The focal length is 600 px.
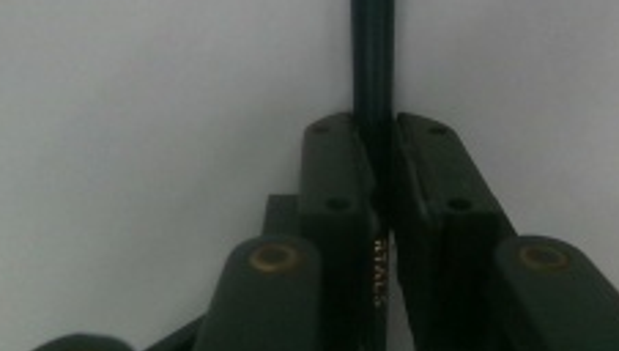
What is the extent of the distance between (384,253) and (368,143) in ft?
0.058

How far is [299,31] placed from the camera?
0.341 feet

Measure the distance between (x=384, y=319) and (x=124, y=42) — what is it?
0.215 feet

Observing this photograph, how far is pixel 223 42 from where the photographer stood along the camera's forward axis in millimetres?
104

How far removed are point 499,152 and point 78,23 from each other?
7.9 cm

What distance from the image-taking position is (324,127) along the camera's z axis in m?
0.094

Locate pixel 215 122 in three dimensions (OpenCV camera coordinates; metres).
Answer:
(-0.017, -0.010, 0.107)

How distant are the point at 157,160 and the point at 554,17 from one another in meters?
0.077

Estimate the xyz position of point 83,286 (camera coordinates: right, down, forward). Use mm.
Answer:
(-42, 21, 114)

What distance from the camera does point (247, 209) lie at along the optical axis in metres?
0.111

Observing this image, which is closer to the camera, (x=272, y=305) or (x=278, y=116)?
(x=272, y=305)

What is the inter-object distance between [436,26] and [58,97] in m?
0.068

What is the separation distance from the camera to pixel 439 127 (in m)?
0.091

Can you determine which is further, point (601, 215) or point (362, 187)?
point (601, 215)

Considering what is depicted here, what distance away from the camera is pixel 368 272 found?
0.076m

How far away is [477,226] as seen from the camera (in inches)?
2.81

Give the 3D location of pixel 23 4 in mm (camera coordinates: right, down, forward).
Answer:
(-49, -30, 101)

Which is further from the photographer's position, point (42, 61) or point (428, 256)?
point (42, 61)

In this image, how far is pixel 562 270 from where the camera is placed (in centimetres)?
6.6

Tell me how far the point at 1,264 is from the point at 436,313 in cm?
8.2

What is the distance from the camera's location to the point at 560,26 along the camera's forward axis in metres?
0.105
